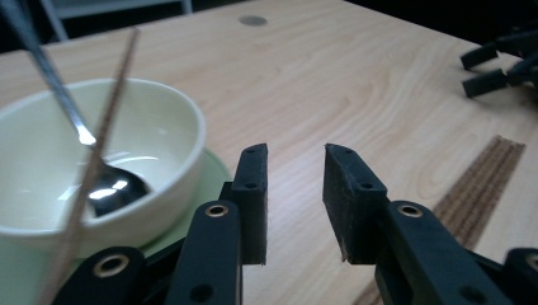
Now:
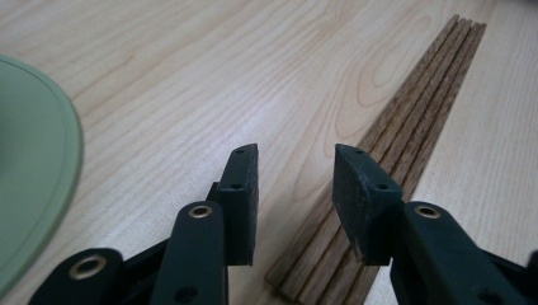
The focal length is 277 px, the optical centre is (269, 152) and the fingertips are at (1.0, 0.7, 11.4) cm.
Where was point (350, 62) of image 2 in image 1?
[412, 165]
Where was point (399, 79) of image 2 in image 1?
[450, 181]
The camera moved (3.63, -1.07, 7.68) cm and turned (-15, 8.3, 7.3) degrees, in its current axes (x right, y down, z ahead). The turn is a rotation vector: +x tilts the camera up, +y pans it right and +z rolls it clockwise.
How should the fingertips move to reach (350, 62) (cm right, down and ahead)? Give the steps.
Match in image 1: (412, 165)
Lens distortion: small, but the parallax is too slight for a reliable depth
Depth by eye ≈ 18.5 cm
Right of the camera = (x - centre x) * depth / focal length = (350 - 269) * 18.5 / 277 = 5.4 cm
Down from the camera = (y - centre y) * depth / focal length = (62 - 152) * 18.5 / 277 = -6.0 cm
From the fingertips = (right, down, depth) - fingertips = (5.4, -6.0, 18.5) - (1.0, 0.7, 11.4) = (4.4, -6.7, 7.1) cm
Between the fingers? no
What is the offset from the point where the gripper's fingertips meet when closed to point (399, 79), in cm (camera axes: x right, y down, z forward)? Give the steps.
Match in image 1: (450, 181)
Lens distortion: small
With the camera's turn undone = (450, 181) rotated by (15, -8.3, -7.3) degrees = (397, 89)
Disparity in y = 89 - 79 = 10 px
Pixels from centre = 89 - 152 = -63 px
Depth = (focal length * move down - pixels from centre * move ahead) / disparity = (277 * (-1.07) - (-63) * 7.68) / 10 = (-296.39 - (-483.84)) / 10 = 187.45 / 10 = 18.7 cm
Right of the camera = (x - centre x) * depth / focal length = (399 - 269) * 18.7 / 277 = 8.8 cm
Down from the camera = (y - centre y) * depth / focal length = (79 - 152) * 18.7 / 277 = -4.9 cm
From the fingertips = (right, down, depth) - fingertips = (8.8, -4.9, 18.7) - (1.0, 0.7, 11.4) = (7.8, -5.6, 7.3) cm
Between the fingers? no
